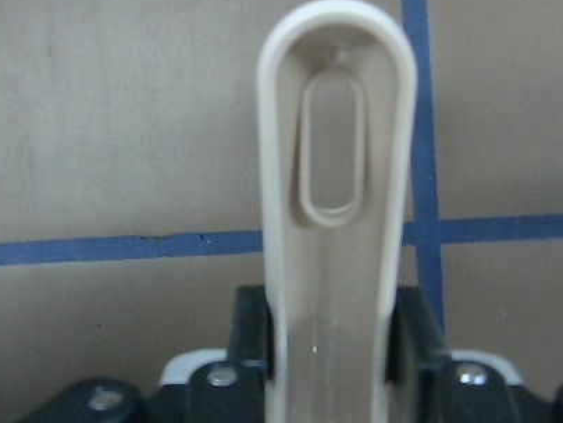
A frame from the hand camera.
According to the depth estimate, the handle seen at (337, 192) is 0.251 metres from the camera.
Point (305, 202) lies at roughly 0.149 metres from the camera.
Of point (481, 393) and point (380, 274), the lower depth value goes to point (481, 393).
